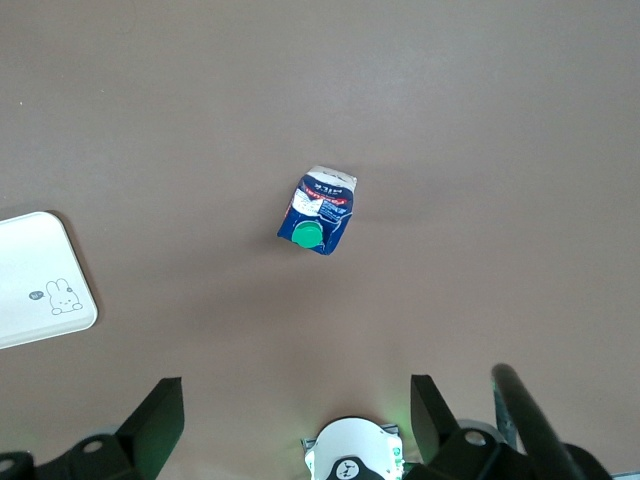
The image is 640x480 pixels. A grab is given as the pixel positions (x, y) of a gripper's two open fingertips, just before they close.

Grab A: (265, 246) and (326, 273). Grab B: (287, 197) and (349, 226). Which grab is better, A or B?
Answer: B

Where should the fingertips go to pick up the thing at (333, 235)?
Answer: [[284, 197], [352, 225]]

